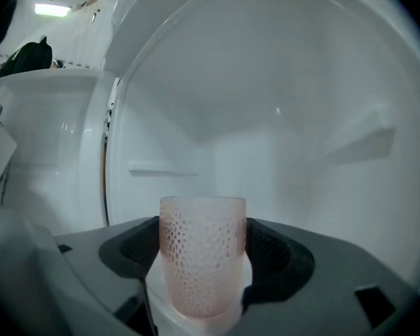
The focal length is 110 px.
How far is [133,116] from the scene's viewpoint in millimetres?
141

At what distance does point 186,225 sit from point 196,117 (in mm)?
209

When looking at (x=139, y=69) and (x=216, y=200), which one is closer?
(x=216, y=200)

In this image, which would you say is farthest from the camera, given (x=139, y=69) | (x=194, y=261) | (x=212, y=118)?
(x=212, y=118)

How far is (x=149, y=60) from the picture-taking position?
0.108 m

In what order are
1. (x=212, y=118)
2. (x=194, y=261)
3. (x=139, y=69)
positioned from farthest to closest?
(x=212, y=118)
(x=139, y=69)
(x=194, y=261)

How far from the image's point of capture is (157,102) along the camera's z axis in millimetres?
170

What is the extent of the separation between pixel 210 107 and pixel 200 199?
0.191 metres

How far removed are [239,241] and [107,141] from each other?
0.182 m

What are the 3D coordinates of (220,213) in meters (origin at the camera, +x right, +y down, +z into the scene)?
(0.007, 0.029, 0.070)

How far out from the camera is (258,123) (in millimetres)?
159

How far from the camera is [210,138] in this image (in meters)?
0.207

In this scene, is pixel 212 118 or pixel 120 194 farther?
pixel 212 118

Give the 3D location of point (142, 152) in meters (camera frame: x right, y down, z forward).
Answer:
(-0.099, -0.021, 0.150)

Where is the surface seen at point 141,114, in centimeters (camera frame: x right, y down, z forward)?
(-10.7, -8.3, 15.0)

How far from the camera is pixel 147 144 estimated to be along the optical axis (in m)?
0.156

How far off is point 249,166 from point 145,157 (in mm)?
157

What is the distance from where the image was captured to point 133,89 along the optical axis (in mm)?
133

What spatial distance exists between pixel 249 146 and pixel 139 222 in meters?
0.166

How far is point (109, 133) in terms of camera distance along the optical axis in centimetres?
11.6

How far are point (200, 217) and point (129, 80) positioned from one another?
205mm

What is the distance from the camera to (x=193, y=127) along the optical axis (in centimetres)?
22.0

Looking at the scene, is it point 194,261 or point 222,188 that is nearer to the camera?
point 194,261
